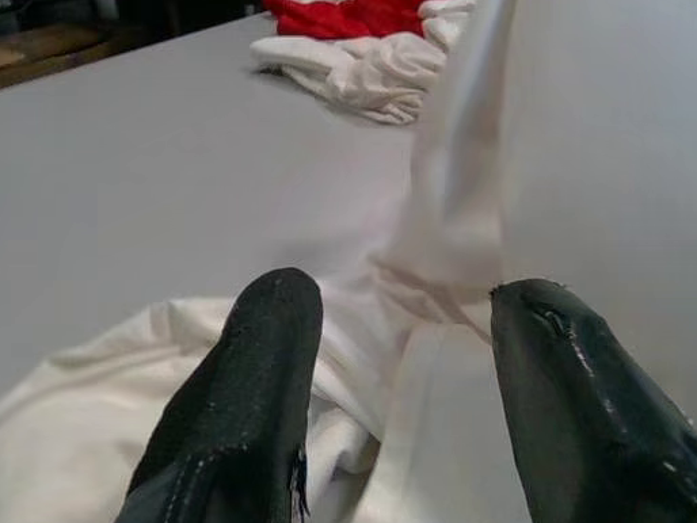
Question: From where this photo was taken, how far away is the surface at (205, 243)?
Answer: 37.7cm

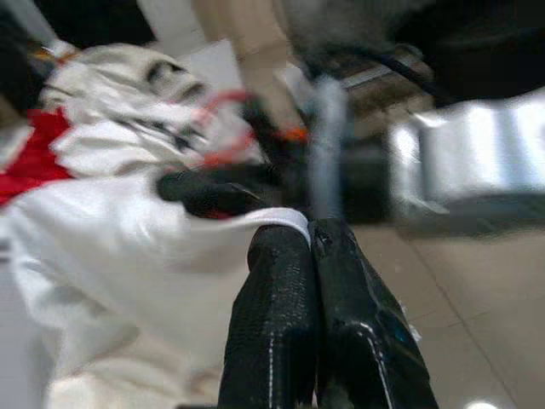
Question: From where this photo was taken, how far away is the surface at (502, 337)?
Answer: 85.5cm

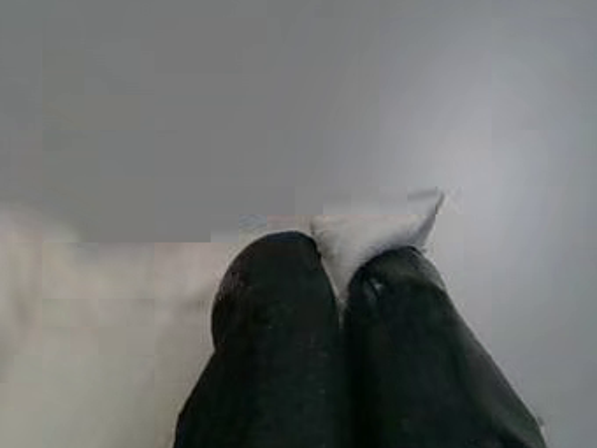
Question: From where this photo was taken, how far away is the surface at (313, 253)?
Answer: 8.6cm

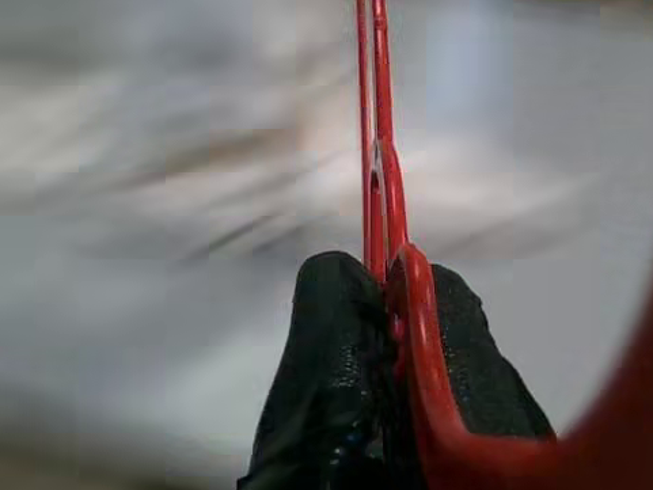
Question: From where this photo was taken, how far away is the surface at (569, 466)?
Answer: 6.3cm

